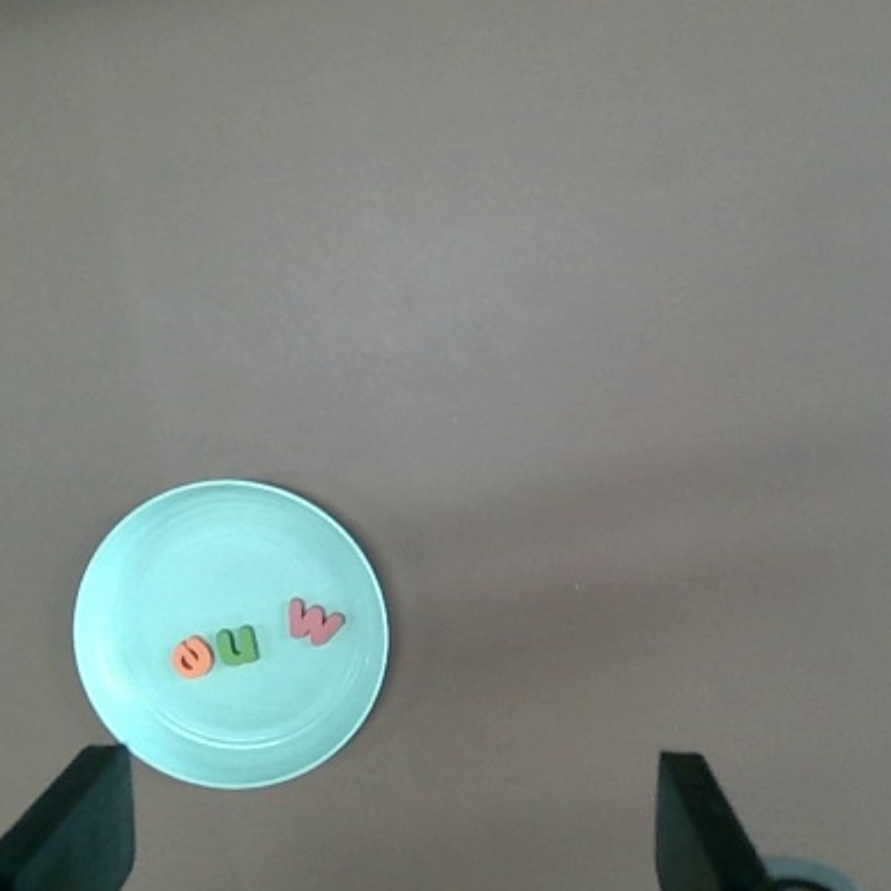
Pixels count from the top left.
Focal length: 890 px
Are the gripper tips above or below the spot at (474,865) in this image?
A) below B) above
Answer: B
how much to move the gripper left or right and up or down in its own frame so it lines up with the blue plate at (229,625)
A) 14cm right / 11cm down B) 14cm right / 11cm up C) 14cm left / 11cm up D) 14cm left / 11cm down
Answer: D
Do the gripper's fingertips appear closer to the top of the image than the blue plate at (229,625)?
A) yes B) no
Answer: B
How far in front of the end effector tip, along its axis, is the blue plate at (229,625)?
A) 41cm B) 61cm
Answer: A
